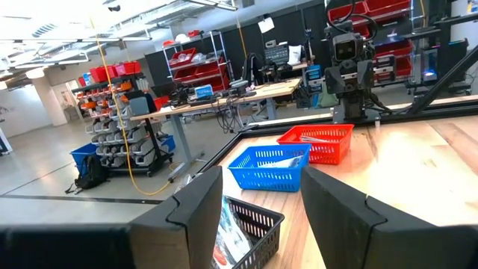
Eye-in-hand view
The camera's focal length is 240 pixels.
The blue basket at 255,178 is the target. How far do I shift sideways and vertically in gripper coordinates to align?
1.6 cm to the right, then 18.5 cm down
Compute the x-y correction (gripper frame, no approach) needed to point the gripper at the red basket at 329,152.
17.5 cm to the right, then 14.8 cm down
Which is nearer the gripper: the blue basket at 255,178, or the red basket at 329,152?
the blue basket
